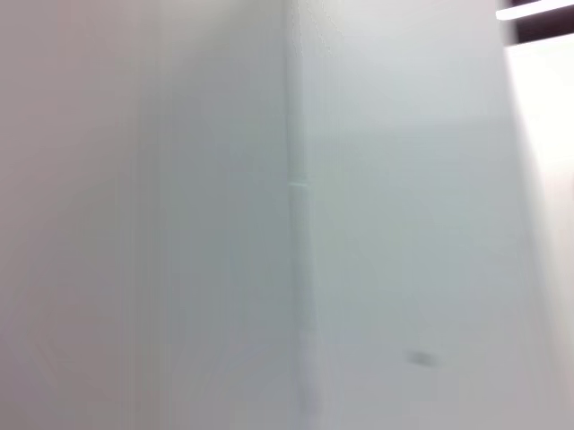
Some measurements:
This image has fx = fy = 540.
Give me the depth of the spot at (201, 25). No need to be exact.
=> The depth is 808 mm.
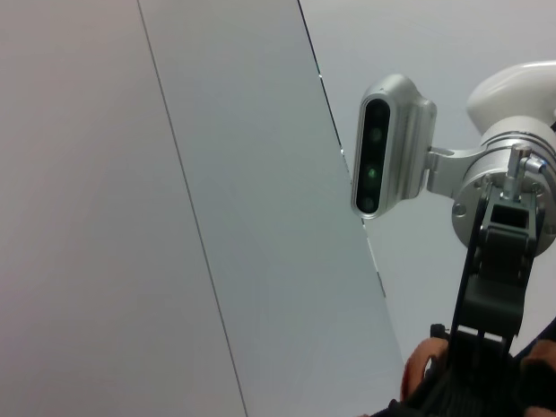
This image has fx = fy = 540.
Give me the depth of the spot at (199, 54). No need to be exact.
=> The depth is 703 mm.
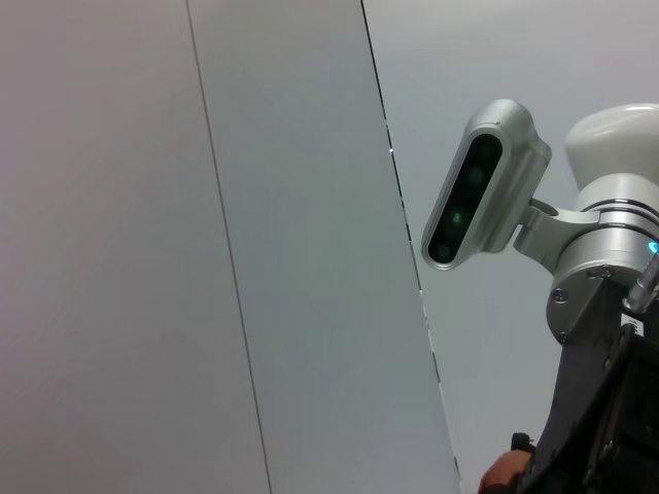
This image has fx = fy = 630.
Give me the depth of the spot at (464, 47). No need to be exact.
=> The depth is 900 mm.
